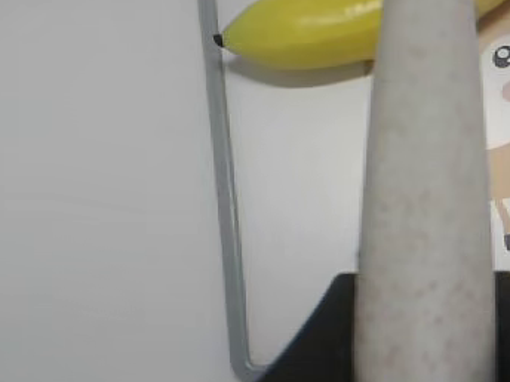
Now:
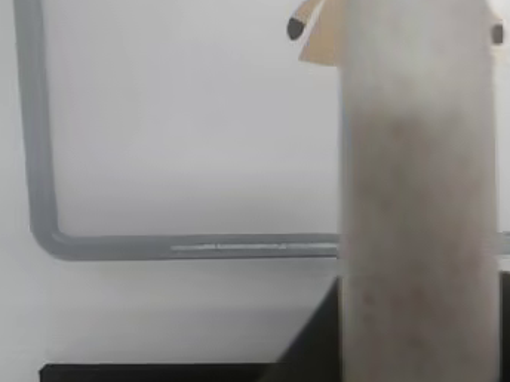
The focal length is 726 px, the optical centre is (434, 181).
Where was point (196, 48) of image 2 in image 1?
[346, 203]
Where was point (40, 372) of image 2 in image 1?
out of view
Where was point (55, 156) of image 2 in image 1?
[248, 297]
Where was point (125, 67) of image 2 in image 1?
[296, 224]
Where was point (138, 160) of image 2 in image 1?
[308, 292]
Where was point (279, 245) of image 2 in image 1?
hidden
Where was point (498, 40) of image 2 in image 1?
out of view
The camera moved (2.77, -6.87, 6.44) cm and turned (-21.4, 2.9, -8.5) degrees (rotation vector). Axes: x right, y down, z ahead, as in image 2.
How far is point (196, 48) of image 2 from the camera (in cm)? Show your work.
In image 1: (346, 203)
Lens distortion: small
With the camera's turn undone = (346, 203) rotated by (21.4, -2.9, 8.5) degrees = (320, -96)
Disparity in y = -96 − 48 = -144 px
Pixels from centre = -96 − 181 = -277 px
Depth = (focal length × move down − pixels from centre × move ahead) ÷ disparity = (726 × (-6.87) − (-277) × 6.44) ÷ (-144) = (-4987.62 − (-1783.88)) ÷ (-144) = -3203.74 ÷ (-144) = 22.2 cm
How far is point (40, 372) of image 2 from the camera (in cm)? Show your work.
In image 1: out of view, so can't triangulate
Estimated depth ≈ 24.3 cm
